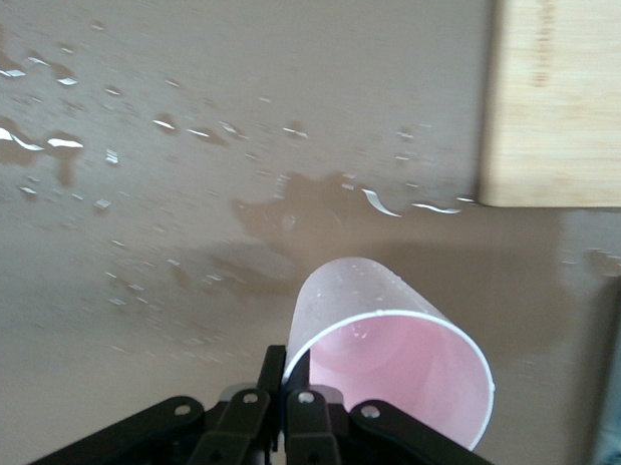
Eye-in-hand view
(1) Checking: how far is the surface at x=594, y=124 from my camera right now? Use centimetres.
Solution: 28.1 cm
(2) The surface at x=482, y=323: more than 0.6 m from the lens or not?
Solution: no
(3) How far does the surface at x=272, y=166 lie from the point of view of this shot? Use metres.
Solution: 0.283 m
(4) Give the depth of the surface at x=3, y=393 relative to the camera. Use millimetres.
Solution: 298 mm
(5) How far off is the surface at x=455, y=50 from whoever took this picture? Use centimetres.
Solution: 27.8 cm
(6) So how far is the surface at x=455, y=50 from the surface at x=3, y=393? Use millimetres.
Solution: 426 mm
